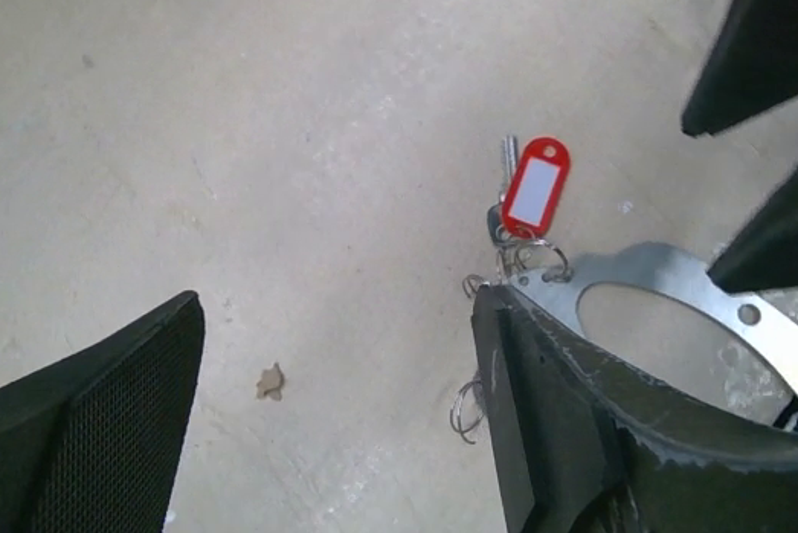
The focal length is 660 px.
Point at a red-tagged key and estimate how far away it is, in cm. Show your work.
Position in the image: (533, 196)
Edges: (519, 235), (553, 137)
Size in the image = sqrt((553 - 519)**2 + (235 - 137)**2) = 104 px
Real size ~ 4.9 cm
Distance from the camera = focal length * real size / size in the image = 660 * 4.9 / 104 = 31.1 cm
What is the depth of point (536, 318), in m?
0.126
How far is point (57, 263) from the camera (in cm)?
33.6
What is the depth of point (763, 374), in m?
0.269
